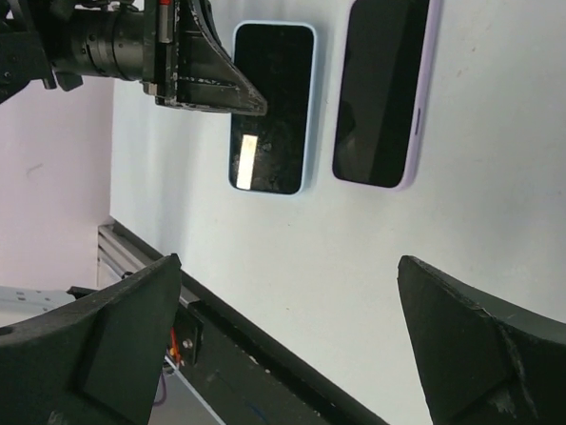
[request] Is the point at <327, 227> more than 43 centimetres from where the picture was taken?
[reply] No.
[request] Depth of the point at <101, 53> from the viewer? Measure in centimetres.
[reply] 32.2
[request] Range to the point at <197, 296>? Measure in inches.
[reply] 20.9
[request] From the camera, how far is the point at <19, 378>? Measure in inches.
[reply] 2.4
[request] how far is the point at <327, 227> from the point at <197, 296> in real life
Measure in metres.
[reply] 0.271
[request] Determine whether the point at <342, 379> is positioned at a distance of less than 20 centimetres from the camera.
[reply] No.
